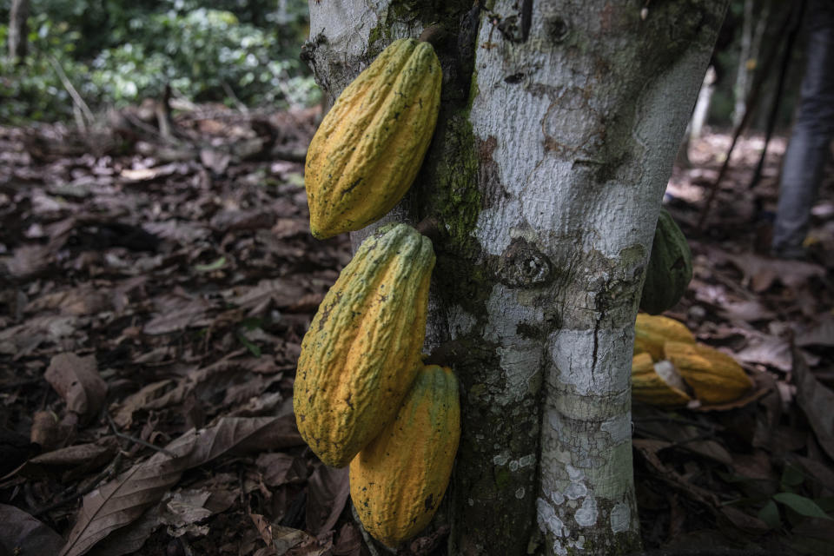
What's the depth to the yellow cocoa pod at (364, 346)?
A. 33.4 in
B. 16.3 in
B
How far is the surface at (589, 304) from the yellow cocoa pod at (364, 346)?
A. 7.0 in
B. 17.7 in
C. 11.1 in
A
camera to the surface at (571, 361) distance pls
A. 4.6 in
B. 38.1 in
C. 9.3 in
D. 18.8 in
D
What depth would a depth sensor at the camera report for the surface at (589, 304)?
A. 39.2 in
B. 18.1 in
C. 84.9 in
B
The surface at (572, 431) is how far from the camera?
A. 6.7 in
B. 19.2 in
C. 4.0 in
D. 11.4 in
B
